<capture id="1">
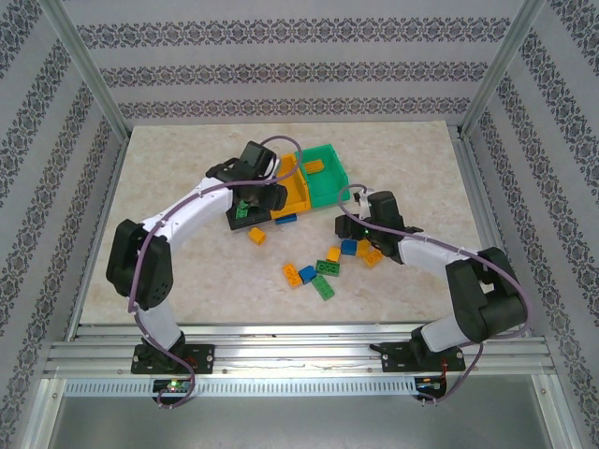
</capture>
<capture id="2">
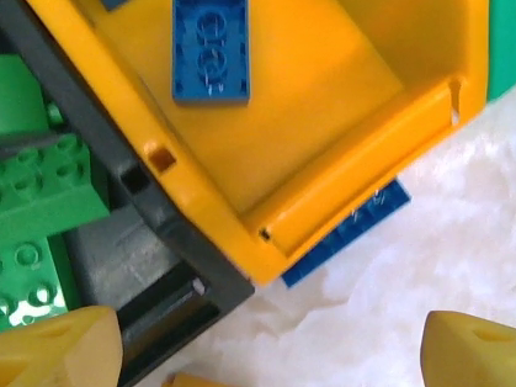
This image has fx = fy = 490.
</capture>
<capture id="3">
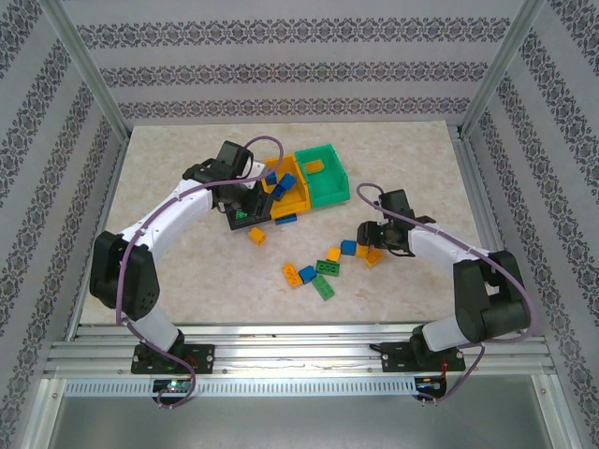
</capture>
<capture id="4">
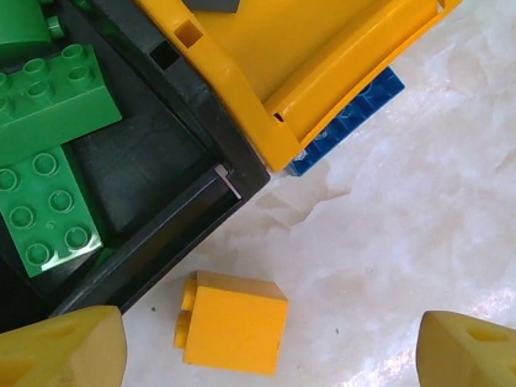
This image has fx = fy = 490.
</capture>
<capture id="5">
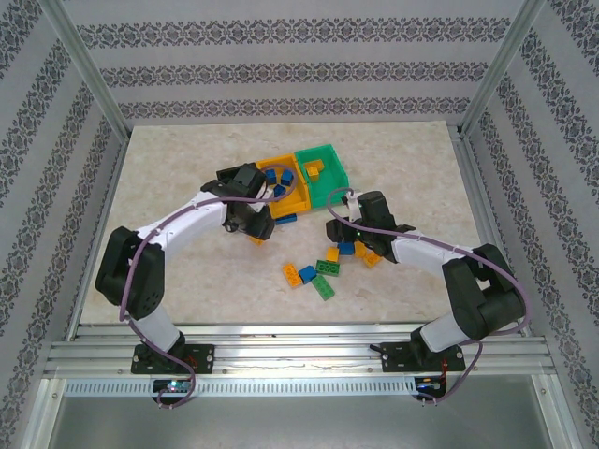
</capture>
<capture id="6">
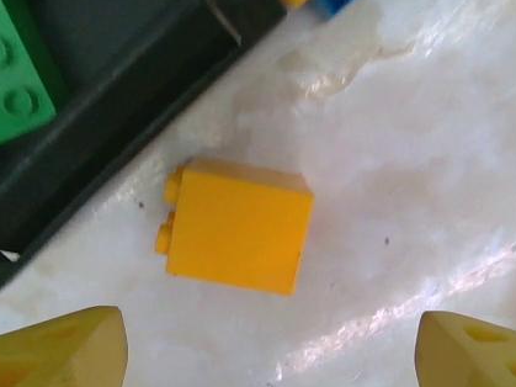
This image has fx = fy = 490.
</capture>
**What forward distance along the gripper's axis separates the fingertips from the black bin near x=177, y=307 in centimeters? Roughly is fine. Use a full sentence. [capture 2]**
The remaining forward travel before the fingers are even with the black bin near x=177, y=307 is 6cm.

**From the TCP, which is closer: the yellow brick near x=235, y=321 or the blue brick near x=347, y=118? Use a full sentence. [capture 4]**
Comparing distances from the fingertips to the yellow brick near x=235, y=321 and to the blue brick near x=347, y=118, the shorter one belongs to the yellow brick.

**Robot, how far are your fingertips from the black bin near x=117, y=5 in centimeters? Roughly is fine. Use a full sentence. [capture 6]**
Measured at the fingertips, my distance to the black bin near x=117, y=5 is 12cm.

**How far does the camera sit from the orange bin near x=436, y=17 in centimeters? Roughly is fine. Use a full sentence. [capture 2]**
The camera is separated from the orange bin near x=436, y=17 by 17cm.

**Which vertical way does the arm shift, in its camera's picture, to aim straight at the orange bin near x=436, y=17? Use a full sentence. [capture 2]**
In my own camera frame, to point at the orange bin near x=436, y=17 I have to go up.

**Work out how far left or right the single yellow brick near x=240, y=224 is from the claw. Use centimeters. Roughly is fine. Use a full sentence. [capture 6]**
In the left-right direction, the single yellow brick near x=240, y=224 is displaced from the claw by 1cm left.

